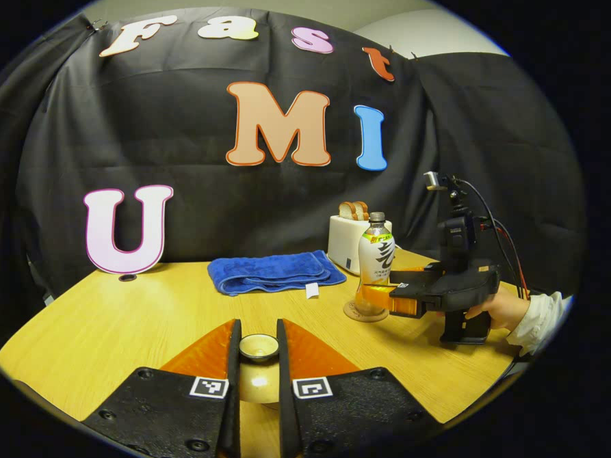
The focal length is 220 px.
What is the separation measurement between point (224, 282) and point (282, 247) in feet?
1.115

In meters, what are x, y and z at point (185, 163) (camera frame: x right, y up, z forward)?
(-0.359, 0.232, 0.572)

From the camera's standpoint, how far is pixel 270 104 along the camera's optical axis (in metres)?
0.591

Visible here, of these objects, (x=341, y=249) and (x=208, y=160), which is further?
(x=341, y=249)

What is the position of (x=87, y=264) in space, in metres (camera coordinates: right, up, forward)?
(-0.724, -0.147, 0.459)

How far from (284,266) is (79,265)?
2.362 ft

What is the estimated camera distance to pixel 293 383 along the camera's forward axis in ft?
0.240

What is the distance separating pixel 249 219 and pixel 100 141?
0.617m

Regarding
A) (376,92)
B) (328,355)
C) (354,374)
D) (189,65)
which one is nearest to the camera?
(354,374)

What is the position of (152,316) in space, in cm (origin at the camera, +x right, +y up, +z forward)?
(-27.1, -19.0, 30.0)

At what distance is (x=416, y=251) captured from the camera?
104.3cm

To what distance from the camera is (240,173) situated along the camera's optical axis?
0.646 m

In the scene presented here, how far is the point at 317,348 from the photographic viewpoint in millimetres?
118

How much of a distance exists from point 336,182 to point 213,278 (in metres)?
0.576

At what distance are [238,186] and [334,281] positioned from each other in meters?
0.437

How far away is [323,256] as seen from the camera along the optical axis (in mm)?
744

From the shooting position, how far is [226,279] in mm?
468

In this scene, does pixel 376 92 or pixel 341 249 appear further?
pixel 376 92

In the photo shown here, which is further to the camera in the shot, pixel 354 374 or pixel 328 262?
pixel 328 262

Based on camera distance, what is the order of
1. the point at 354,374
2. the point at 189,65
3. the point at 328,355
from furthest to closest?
the point at 189,65 → the point at 328,355 → the point at 354,374

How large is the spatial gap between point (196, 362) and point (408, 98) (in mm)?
1319

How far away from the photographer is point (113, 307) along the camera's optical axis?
283 mm

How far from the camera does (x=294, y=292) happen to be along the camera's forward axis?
0.499m
